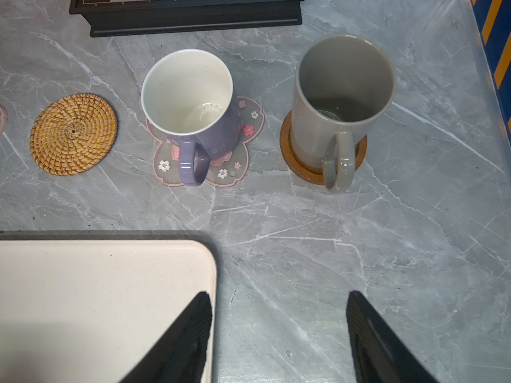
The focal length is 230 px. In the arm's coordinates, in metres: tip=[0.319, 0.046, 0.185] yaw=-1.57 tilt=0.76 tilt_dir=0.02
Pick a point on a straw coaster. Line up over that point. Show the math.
Straw coaster: at (76, 126)
Spot straight below the gripper: (278, 266)
Offset right in the picture ~ -0.262 m
Offset up in the picture ~ 0.161 m
Picture right, in the arm's axes = (cos(yaw), sin(yaw)) = (cos(-1.57), sin(-1.57)) = (0.001, -1.000)
Picture up, in the arm's axes = (-sin(yaw), cos(yaw)) = (1.000, 0.001)
Move = offset right * picture right + offset up * picture up = -0.262 * (0.001, -1.000) + 0.161 * (1.000, 0.001) = (0.161, 0.262) m
Target = tip + move = (0.319, 0.046) + (0.161, 0.262) = (0.480, 0.308) m
Length of the move = sqrt(0.161**2 + 0.262**2) = 0.308 m
Lined up already (within 0.02 m)? 0.308 >= 0.02, so no
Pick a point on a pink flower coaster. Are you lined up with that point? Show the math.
Pink flower coaster: at (228, 169)
Spot straight below the gripper: (278, 266)
Offset right in the picture ~ -0.062 m
Offset up in the picture ~ 0.108 m
Picture right, in the arm's axes = (cos(yaw), sin(yaw)) = (cos(-1.57), sin(-1.57)) = (0.001, -1.000)
Picture up, in the arm's axes = (-sin(yaw), cos(yaw)) = (1.000, 0.001)
Move = offset right * picture right + offset up * picture up = -0.062 * (0.001, -1.000) + 0.108 * (1.000, 0.001) = (0.108, 0.062) m
Target = tip + move = (0.319, 0.046) + (0.108, 0.062) = (0.427, 0.108) m
Length of the move = sqrt(0.108**2 + 0.062**2) = 0.125 m
Lined up (within 0.02 m)? 0.125 >= 0.02, so no
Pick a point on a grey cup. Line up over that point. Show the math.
Grey cup: at (344, 71)
Spot straight below the gripper: (278, 266)
Offset right in the picture ~ 0.065 m
Offset up in the picture ~ 0.174 m
Picture right, in the arm's axes = (cos(yaw), sin(yaw)) = (cos(-1.57), sin(-1.57)) = (0.001, -1.000)
Picture up, in the arm's axes = (-sin(yaw), cos(yaw)) = (1.000, 0.001)
Move = offset right * picture right + offset up * picture up = 0.065 * (0.001, -1.000) + 0.174 * (1.000, 0.001) = (0.174, -0.065) m
Target = tip + move = (0.319, 0.046) + (0.174, -0.065) = (0.493, -0.019) m
Length of the move = sqrt(0.174**2 + (-0.065)**2) = 0.186 m
Lined up already (within 0.02 m)? 0.186 >= 0.02, so no
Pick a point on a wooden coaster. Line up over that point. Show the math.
Wooden coaster: at (305, 172)
Spot straight below the gripper: (278, 266)
Offset right in the picture ~ 0.033 m
Offset up in the picture ~ 0.102 m
Picture right, in the arm's axes = (cos(yaw), sin(yaw)) = (cos(-1.57), sin(-1.57)) = (0.001, -1.000)
Picture up, in the arm's axes = (-sin(yaw), cos(yaw)) = (1.000, 0.001)
Move = offset right * picture right + offset up * picture up = 0.033 * (0.001, -1.000) + 0.102 * (1.000, 0.001) = (0.102, -0.033) m
Target = tip + move = (0.319, 0.046) + (0.102, -0.033) = (0.421, 0.013) m
Length of the move = sqrt(0.102**2 + (-0.033)**2) = 0.107 m
Lined up already (within 0.02 m)? 0.107 >= 0.02, so no
